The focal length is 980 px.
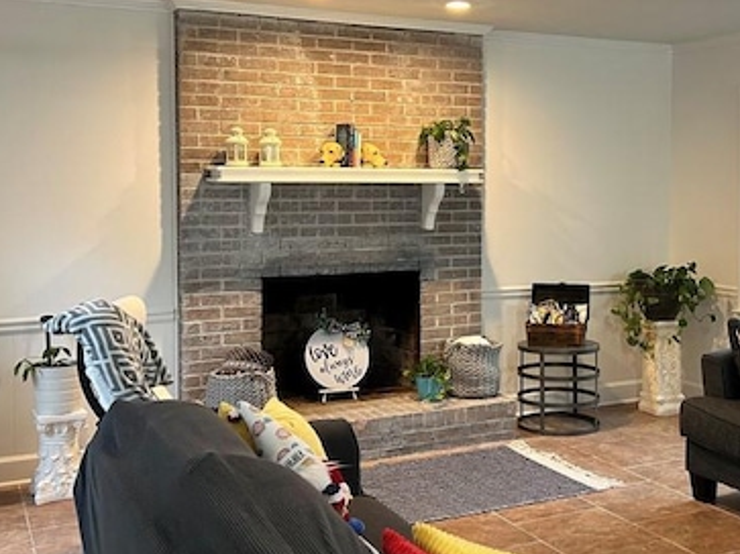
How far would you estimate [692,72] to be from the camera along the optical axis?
613 centimetres

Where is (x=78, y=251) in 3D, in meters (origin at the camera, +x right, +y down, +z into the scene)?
(-1.41, -0.13, 4.97)

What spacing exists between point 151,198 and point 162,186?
8cm

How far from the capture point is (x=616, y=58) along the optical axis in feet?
20.1

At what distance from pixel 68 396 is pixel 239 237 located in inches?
45.6

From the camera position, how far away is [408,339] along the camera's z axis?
5793 mm

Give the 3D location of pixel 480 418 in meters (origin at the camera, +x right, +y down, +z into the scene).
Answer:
(0.61, 0.78, 5.43)

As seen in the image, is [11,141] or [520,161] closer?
[11,141]

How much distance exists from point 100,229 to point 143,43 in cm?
95

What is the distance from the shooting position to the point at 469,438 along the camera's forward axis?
5410mm

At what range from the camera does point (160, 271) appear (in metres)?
5.14

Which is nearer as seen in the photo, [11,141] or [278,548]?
[278,548]

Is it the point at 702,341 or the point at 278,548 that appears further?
the point at 702,341

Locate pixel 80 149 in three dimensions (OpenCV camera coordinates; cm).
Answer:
(-140, -63, 494)

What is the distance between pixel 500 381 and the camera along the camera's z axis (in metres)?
5.84

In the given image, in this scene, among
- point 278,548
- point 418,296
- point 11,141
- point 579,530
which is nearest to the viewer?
point 278,548

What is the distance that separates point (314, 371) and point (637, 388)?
2.25 m

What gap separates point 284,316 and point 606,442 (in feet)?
6.29

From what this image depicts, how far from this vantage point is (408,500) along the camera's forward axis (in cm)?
451

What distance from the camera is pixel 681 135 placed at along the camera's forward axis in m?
6.26

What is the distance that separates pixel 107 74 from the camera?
4954 mm

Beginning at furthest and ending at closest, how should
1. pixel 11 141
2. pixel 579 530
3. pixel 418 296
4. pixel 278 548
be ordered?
pixel 418 296 > pixel 11 141 > pixel 579 530 > pixel 278 548

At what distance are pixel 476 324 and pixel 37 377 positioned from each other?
8.00 feet
